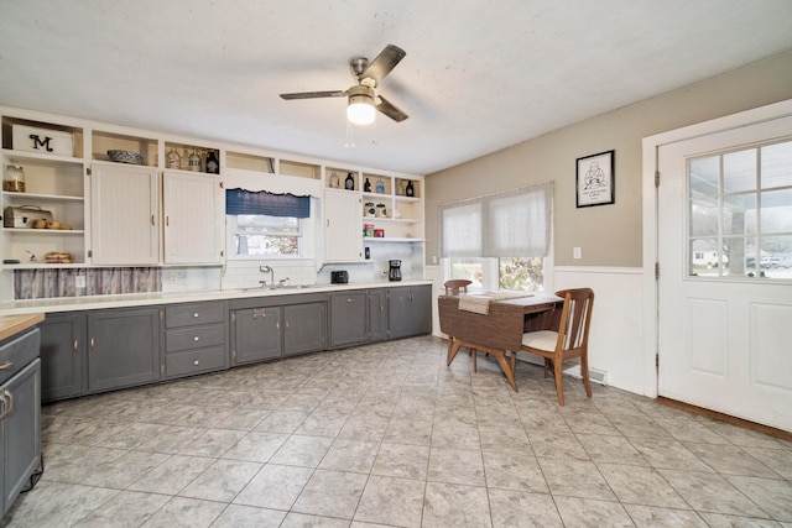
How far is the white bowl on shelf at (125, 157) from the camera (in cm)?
301.6
